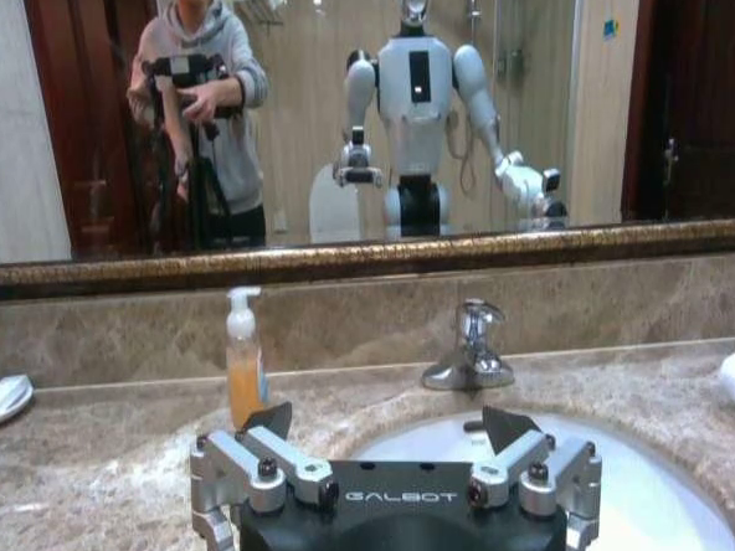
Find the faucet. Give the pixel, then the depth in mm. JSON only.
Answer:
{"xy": [469, 353], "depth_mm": 654}

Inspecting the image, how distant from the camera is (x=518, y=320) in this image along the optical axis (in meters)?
0.735

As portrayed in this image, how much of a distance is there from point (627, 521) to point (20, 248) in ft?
4.967

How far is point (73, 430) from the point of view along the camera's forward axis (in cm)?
56.9

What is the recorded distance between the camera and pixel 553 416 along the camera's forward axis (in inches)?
24.28

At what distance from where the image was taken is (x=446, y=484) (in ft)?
0.423

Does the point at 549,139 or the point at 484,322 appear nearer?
the point at 484,322

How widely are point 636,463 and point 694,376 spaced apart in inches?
10.20

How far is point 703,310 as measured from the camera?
2.436 feet

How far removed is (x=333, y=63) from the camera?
2368 mm

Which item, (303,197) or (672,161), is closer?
(672,161)

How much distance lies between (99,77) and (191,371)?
146.5cm

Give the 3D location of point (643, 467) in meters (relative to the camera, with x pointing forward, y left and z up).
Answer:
(0.496, -0.344, -0.179)

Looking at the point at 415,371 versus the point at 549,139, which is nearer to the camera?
the point at 415,371

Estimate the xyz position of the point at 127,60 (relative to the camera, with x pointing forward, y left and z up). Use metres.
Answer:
(1.673, 0.995, 0.669)

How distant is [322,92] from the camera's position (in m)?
2.406

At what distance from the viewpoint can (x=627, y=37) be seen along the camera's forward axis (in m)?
1.830

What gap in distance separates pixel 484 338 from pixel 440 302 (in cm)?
10.7
